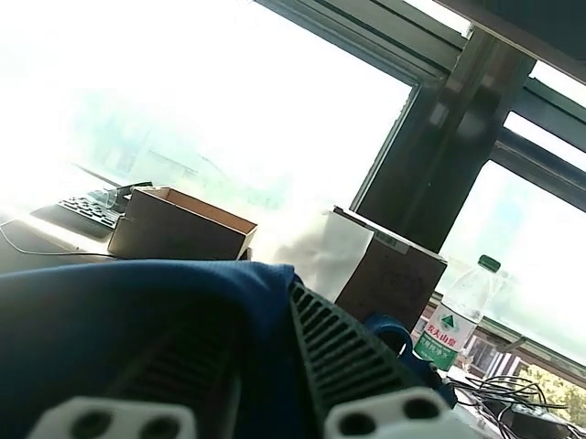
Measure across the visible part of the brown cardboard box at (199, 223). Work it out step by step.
True span ≈ 26.0 cm
Endpoints: (118, 222), (255, 224)
Span in pixels = √((255 - 118)² + (224 - 222)²) = 137 px
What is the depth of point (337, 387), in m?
0.09
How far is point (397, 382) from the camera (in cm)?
8.7
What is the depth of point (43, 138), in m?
0.87
